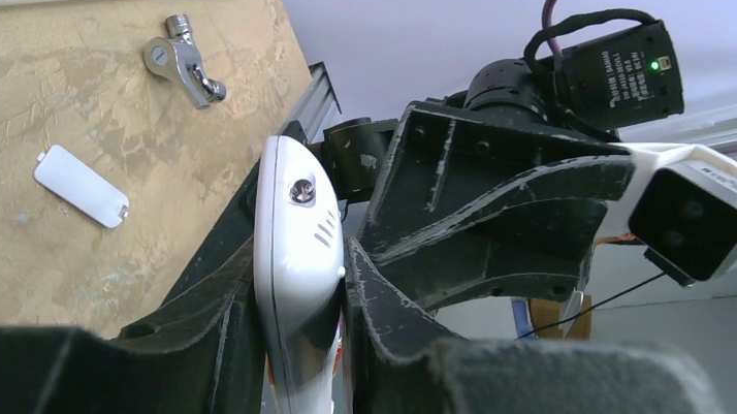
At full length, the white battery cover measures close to 6.5 centimeters.
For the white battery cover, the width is 2.5 centimeters.
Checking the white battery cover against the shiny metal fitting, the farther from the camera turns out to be the shiny metal fitting.
